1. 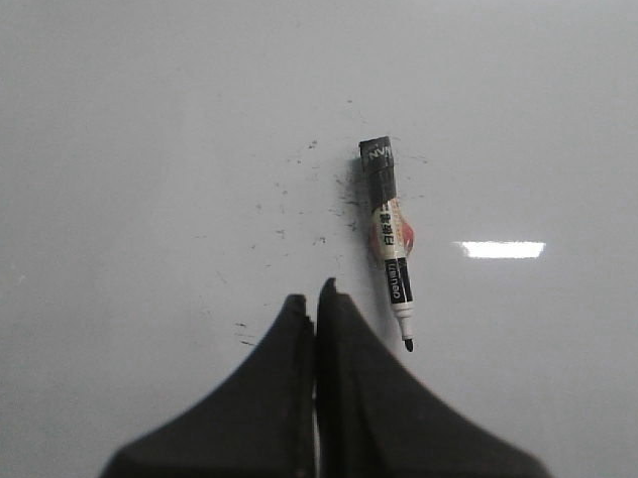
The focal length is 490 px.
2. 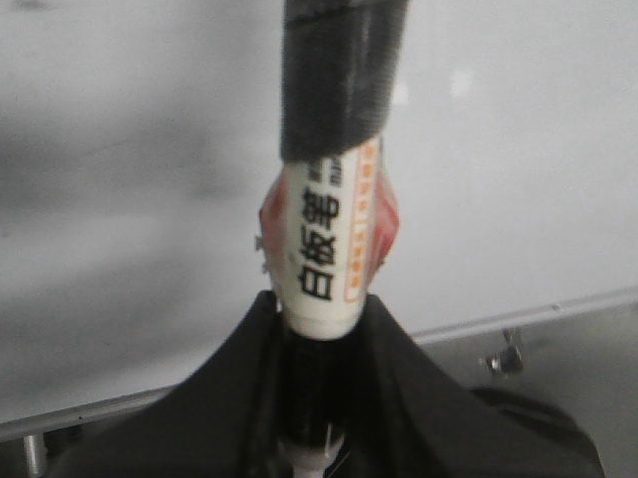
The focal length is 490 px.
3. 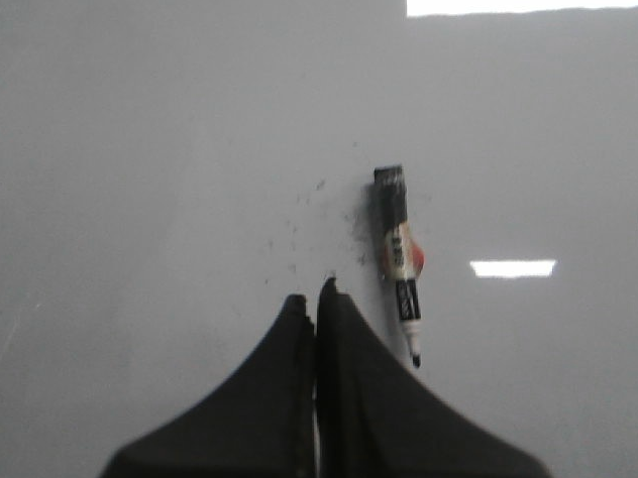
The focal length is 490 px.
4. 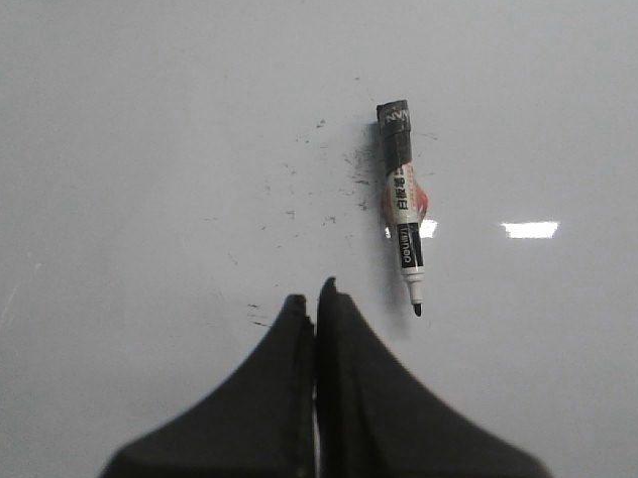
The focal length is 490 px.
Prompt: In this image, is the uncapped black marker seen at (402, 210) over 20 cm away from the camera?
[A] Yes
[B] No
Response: [A]

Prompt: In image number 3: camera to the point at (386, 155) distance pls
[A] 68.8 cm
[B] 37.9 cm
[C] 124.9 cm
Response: [B]

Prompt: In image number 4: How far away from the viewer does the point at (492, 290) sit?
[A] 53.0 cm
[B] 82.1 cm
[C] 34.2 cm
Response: [C]

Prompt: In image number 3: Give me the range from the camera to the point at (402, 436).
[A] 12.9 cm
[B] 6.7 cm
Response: [B]

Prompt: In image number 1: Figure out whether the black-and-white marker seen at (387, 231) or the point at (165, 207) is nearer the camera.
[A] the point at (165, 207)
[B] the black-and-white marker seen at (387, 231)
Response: [B]

